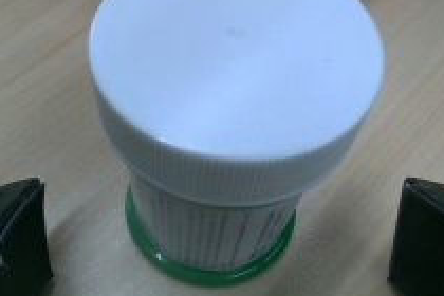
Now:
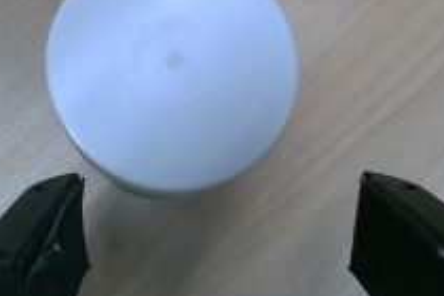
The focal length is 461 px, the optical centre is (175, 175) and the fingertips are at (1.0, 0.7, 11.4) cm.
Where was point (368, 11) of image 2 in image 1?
[419, 86]
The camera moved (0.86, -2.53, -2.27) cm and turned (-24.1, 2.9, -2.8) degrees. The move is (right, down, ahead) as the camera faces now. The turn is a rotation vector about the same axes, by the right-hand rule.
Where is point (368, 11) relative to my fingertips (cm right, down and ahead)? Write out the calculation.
Same point in image 1: (419, 86)
Lens distortion: small
Corrected for the turn = (419, 86) rotated by (24.1, -2.9, 2.8) degrees = (442, -127)
Parallax in y = -127 - 11 = -138 px
Pixels from centre = -127 - 175 = -302 px
Depth = (focal length * move down - pixels from centre * move ahead) / parallax = (461 * (-2.53) - (-302) * (-2.27)) / (-138) = (-1166.33 - 685.54) / (-138) = -1851.87 / (-138) = 13.4 cm
Right of the camera = (x - centre x) * depth / focal length = (368 - 175) * 13.4 / 461 = 5.6 cm
Down from the camera = (y - centre y) * depth / focal length = (11 - 175) * 13.4 / 461 = -4.8 cm
From the fingertips = (right, down, depth) - fingertips = (5.6, -4.8, 13.4) - (1.0, 0.7, 11.4) = (4.6, -5.5, 2.0) cm
Is that point where the fingertips would close? no
